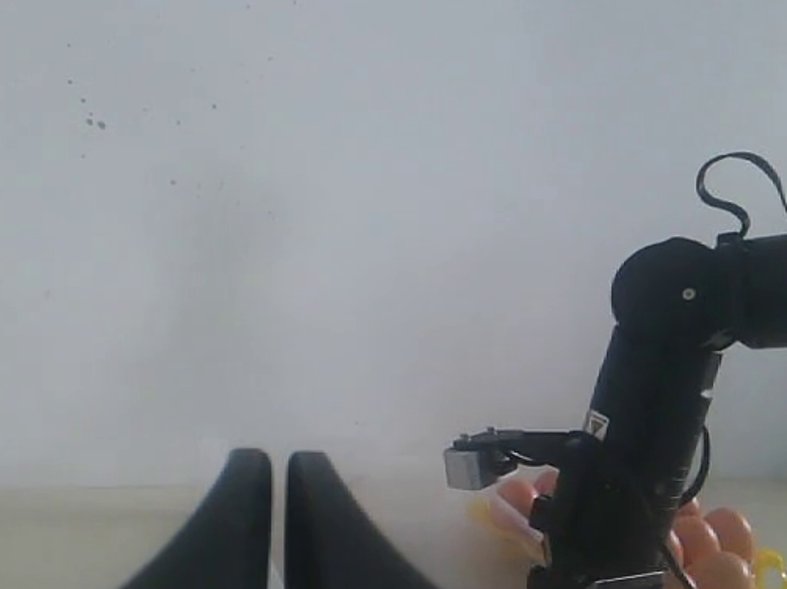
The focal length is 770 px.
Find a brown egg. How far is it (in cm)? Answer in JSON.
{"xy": [698, 541], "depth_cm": 52.9}
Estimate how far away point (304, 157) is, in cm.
62.2
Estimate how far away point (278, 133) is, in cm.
61.2
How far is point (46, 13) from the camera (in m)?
0.551
